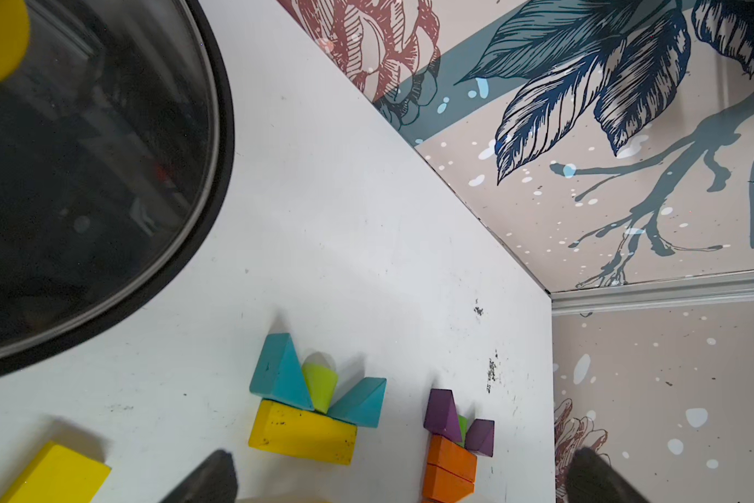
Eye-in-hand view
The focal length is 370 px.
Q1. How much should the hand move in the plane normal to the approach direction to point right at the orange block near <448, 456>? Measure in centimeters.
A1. Move the gripper 5.5 cm right and 29.3 cm down.

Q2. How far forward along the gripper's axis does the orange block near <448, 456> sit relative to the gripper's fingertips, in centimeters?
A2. About 21.7 cm along the axis.

